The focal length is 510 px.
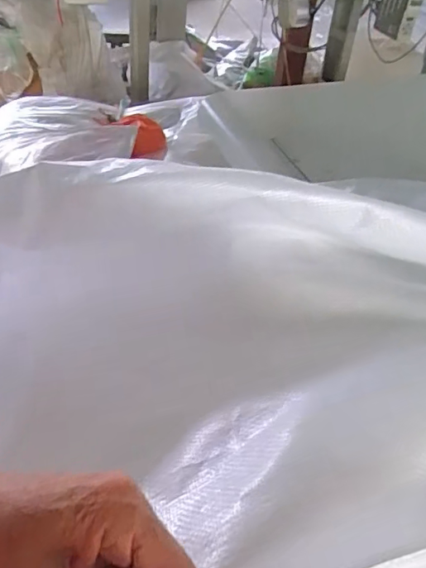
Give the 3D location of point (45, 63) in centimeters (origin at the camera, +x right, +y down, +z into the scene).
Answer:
(-52.8, -69.7, 156.4)

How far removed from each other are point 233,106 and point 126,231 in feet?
1.052

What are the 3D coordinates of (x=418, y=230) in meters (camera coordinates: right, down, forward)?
(0.136, -0.036, 0.336)

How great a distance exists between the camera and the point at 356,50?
5.378 feet

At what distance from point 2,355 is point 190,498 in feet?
1.210

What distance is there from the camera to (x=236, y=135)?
670 mm

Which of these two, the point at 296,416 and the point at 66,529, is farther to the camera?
the point at 296,416

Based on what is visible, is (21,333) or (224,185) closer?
(224,185)

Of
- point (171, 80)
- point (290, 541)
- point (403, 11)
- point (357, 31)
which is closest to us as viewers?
point (290, 541)

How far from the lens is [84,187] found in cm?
38.5

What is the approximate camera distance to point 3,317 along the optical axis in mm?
556

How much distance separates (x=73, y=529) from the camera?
0.208m

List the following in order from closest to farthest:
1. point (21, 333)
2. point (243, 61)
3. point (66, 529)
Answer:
1. point (66, 529)
2. point (21, 333)
3. point (243, 61)

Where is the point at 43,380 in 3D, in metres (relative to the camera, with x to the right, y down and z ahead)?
(-0.190, 0.107, 0.594)

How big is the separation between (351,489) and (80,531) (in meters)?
0.127

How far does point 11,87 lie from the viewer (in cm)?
158.4

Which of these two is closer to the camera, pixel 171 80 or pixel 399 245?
pixel 399 245

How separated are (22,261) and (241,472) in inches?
13.17

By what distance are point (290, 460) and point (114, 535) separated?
0.315 ft

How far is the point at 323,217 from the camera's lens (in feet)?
1.160

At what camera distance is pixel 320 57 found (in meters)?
1.796

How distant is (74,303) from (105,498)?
0.357m

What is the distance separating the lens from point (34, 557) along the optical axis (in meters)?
0.201
